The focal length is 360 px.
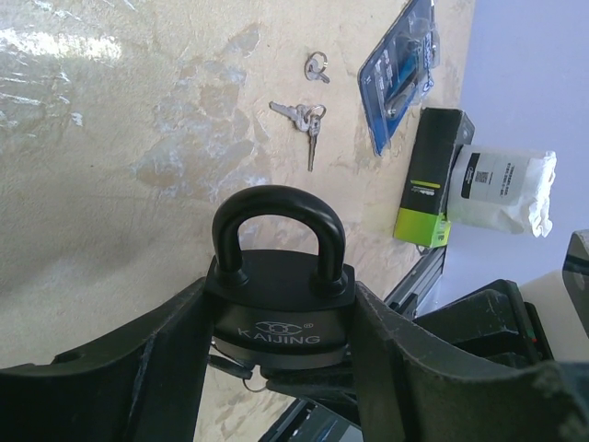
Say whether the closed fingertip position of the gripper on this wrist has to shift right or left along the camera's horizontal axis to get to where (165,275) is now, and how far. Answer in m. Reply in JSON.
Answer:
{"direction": "left", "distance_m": 0.067}

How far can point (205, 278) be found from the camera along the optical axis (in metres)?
0.134

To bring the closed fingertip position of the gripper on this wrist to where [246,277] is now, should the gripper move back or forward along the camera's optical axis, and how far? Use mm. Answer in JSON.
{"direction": "back", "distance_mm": 23}

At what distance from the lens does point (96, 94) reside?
149 mm

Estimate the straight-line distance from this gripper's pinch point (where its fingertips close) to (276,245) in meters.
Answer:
0.133

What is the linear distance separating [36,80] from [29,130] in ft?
0.060

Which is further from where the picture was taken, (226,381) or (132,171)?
(226,381)

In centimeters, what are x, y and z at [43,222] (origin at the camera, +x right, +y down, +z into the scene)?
(-10.4, -0.1, 14.4)

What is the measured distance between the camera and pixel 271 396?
328 millimetres

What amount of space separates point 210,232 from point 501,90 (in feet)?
2.085

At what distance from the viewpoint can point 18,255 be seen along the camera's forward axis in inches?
5.49

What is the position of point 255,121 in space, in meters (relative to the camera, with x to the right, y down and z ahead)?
(-0.029, -0.066, 0.230)

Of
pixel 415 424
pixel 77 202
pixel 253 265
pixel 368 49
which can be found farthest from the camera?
pixel 368 49

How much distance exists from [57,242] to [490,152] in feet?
1.576

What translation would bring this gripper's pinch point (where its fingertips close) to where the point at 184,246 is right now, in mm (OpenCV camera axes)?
(-58, -12, 57)

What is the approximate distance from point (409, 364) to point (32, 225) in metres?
0.150

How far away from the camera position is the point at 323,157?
306 millimetres

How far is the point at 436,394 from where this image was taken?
0.170ft

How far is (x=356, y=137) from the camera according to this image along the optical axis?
34.6 centimetres

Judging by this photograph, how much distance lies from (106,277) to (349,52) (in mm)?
253

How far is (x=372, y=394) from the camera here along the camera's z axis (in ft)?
0.307

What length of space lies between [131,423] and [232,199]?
60mm

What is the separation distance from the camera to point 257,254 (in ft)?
0.446

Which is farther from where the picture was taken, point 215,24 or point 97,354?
point 215,24

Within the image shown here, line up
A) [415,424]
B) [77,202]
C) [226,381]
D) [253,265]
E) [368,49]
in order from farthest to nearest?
[368,49] → [226,381] → [77,202] → [253,265] → [415,424]

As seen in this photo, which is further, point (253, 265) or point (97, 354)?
point (253, 265)

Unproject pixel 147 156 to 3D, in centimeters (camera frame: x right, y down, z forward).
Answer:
(-7.5, -3.3, 17.4)
